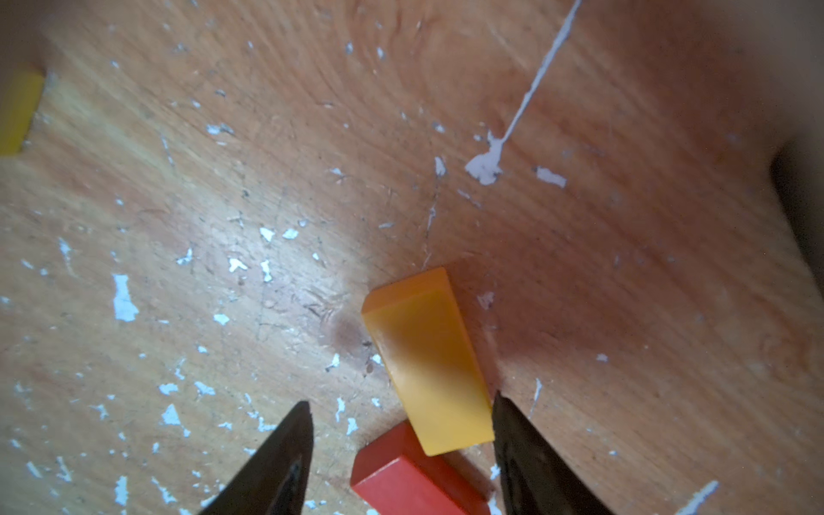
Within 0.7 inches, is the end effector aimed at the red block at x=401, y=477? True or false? False
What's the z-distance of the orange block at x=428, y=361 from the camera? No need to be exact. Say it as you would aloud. Four inches
